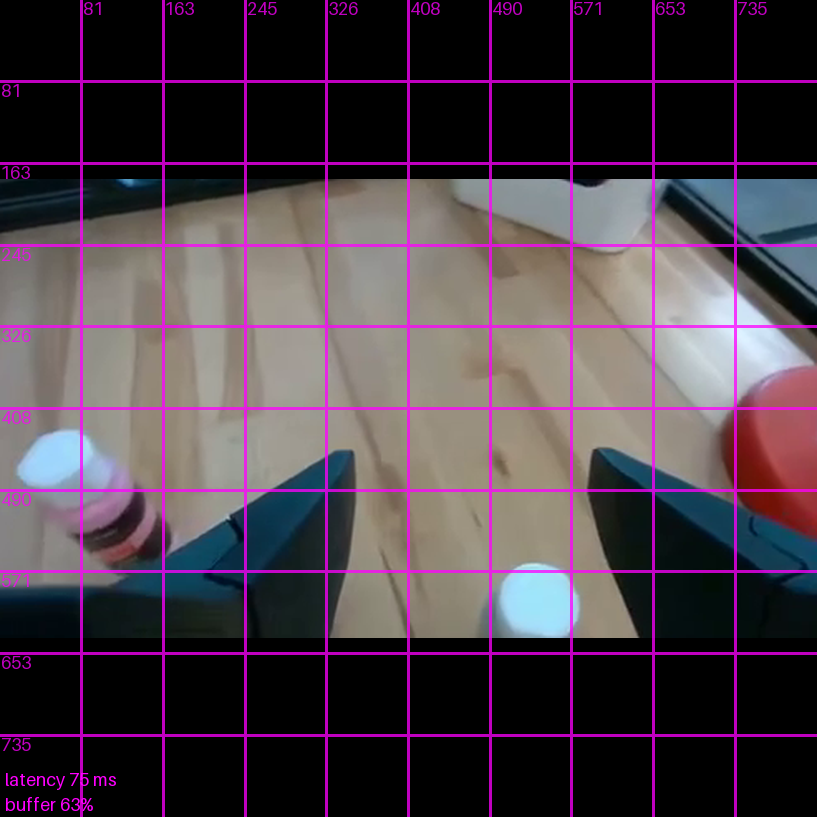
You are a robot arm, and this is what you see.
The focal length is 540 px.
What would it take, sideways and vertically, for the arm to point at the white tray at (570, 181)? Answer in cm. 10.4cm right; 5.6cm up
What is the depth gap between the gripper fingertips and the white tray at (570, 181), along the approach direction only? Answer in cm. 39.3cm
